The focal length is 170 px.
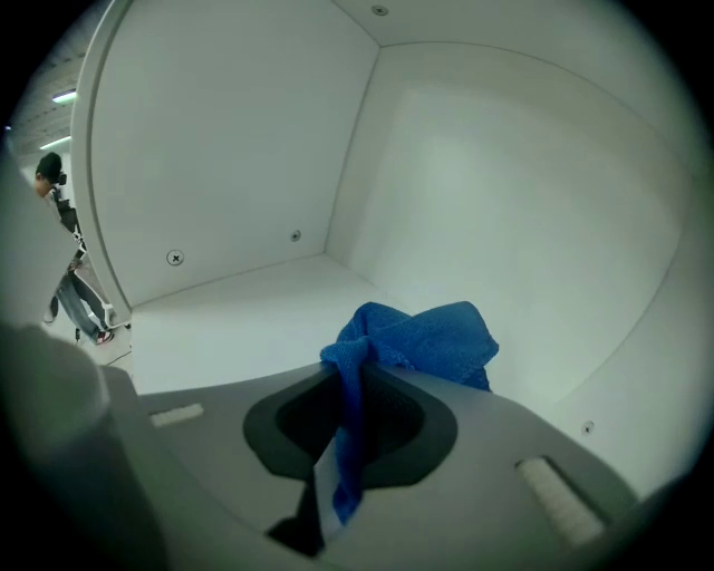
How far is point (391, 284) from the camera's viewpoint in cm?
19.8

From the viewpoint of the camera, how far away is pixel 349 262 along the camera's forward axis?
0.23 m

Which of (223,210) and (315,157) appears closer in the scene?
(223,210)

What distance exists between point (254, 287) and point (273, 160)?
12.3 centimetres

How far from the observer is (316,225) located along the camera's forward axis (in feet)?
0.68

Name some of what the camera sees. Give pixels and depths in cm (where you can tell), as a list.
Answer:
- shelf floor [240, 312]: 12.6 cm
- cloth [431, 340]

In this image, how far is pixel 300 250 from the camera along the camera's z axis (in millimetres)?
211

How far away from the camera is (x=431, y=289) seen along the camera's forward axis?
17.0 centimetres

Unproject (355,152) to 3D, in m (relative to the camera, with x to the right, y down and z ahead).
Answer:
(-0.003, -0.153, 0.171)

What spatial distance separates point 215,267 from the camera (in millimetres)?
136

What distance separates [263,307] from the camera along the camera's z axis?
14.0 cm

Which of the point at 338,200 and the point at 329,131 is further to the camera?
the point at 338,200

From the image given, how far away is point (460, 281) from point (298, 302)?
6.23 inches

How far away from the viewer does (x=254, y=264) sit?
171mm

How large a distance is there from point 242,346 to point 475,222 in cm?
21.4

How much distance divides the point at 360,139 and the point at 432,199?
4.36 inches

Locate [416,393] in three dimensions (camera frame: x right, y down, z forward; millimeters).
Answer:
(25, 47, 61)
